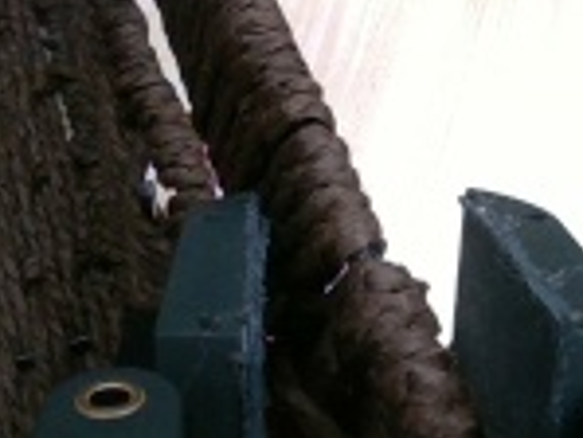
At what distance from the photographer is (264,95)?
0.107 meters

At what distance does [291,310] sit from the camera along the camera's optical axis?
0.335 ft

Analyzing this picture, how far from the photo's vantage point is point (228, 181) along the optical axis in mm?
127

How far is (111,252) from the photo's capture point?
0.205 m

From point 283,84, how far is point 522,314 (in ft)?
0.143

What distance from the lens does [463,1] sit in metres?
0.280

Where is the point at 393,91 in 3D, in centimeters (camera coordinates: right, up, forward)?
(3.1, 3.8, 25.6)

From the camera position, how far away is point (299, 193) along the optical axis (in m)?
0.099

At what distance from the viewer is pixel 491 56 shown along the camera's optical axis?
10.61 inches

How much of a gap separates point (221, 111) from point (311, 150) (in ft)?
0.092

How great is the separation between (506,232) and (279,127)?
0.100 feet

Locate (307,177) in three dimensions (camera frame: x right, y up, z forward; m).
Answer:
(0.002, 0.005, 0.099)

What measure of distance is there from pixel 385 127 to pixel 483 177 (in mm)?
32

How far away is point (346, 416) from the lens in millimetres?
92

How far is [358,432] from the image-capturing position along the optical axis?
9.0 centimetres

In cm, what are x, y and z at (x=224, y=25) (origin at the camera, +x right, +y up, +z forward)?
(-0.9, 2.7, 11.6)
